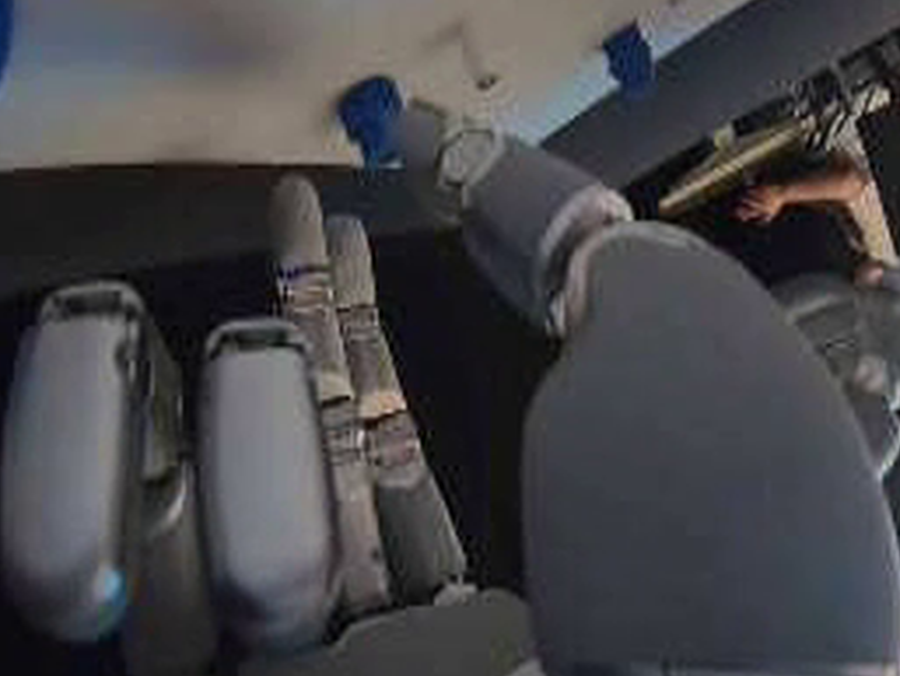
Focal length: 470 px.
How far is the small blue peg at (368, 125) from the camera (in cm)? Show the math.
Physical size: about 2.1 cm
Opposite edges: (348, 138), (405, 104)
Size in the image = sqrt((405 - 348)^2 + (138 - 104)^2) = 66 px
Distance from the camera = focal length * physical size / size in the image = 470 * 2.1 / 66 = 15.0 cm
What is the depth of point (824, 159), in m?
1.27
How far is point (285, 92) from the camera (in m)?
0.13
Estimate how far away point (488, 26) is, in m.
0.15
